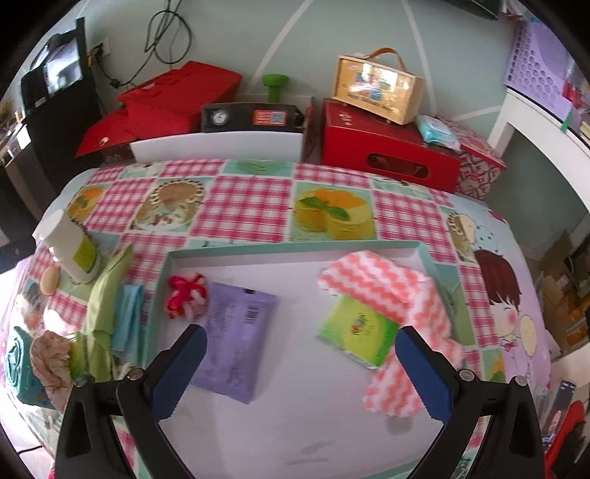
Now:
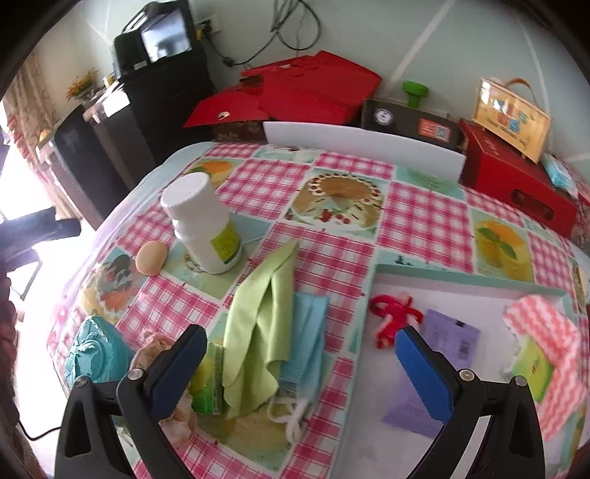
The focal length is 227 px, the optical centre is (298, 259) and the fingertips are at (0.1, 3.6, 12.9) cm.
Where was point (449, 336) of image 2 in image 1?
[237, 304]
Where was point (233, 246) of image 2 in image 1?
[90, 259]
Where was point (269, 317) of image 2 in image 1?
[99, 307]
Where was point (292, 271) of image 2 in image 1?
[125, 270]
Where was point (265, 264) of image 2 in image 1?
[107, 268]
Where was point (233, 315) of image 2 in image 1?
[89, 310]
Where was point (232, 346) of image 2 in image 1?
[89, 332]
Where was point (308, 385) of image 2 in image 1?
[129, 351]
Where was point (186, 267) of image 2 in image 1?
[70, 282]
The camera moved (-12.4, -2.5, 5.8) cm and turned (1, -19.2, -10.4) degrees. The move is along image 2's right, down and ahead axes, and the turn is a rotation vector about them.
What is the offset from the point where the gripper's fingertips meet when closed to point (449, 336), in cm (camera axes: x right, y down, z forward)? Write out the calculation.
Same point in image 1: (237, 304)
Lens distortion: too large to triangulate
Estimated depth ≈ 15.5 cm
Right of the camera ≈ 12.9 cm
Down from the camera ≈ 6.6 cm
From the fingertips = (right, down, depth) − fingertips = (12.9, 6.6, 15.5) − (0.1, 3.6, 12.9) = (12.8, 3.0, 2.6) cm
Between the fingers? no
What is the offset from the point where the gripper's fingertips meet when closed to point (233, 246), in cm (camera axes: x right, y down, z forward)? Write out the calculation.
Same point in image 1: (90, 259)
Lens distortion: too large to triangulate
Estimated depth ≈ 22.8 cm
Right of the camera ≈ -6.8 cm
Down from the camera ≈ -1.4 cm
From the fingertips = (right, down, depth) − fingertips = (-6.8, -1.4, 22.8) − (0.1, 3.6, 12.9) = (-6.9, -5.0, 9.9) cm
Between the fingers? no
